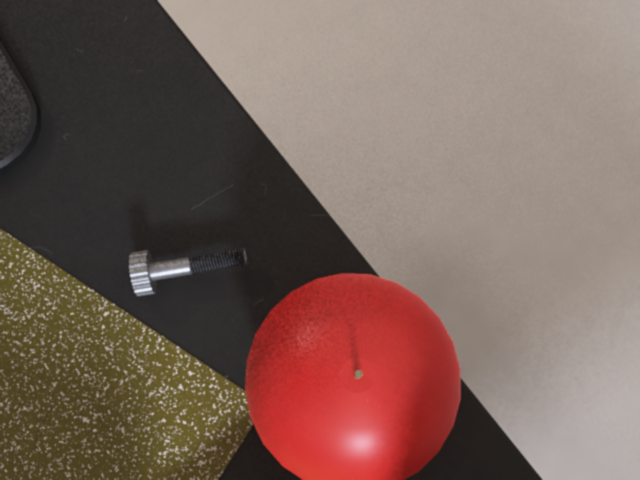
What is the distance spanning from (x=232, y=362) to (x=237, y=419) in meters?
0.024

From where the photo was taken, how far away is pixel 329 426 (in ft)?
0.840

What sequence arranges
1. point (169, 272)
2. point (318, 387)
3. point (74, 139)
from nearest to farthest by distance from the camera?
1. point (318, 387)
2. point (169, 272)
3. point (74, 139)

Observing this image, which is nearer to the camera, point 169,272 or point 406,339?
point 406,339

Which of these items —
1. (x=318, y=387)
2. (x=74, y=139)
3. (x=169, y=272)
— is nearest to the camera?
(x=318, y=387)

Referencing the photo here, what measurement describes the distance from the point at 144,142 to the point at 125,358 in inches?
3.92

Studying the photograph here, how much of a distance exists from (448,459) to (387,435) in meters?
0.078

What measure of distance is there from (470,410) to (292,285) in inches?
3.71

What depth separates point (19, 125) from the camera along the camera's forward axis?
34.5cm

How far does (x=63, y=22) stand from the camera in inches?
14.49

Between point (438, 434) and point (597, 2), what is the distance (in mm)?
1226

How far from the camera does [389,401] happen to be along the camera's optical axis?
25.6 cm

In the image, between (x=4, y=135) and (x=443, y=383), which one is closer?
(x=443, y=383)

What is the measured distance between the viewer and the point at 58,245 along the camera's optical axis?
344mm

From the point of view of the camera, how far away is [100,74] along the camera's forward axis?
1.188 ft

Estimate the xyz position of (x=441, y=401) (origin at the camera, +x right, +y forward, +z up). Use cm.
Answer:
(4.2, 26.6, -5.6)

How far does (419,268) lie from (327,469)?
3.142 feet

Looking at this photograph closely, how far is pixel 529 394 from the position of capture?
1.164 metres

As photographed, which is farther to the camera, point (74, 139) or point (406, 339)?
point (74, 139)

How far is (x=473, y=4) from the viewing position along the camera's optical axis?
1310mm

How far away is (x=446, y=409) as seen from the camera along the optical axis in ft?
0.882

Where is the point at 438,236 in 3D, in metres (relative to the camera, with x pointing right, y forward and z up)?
(0.190, 1.219, 0.006)

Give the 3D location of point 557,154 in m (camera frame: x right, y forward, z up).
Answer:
(0.390, 1.250, 0.140)
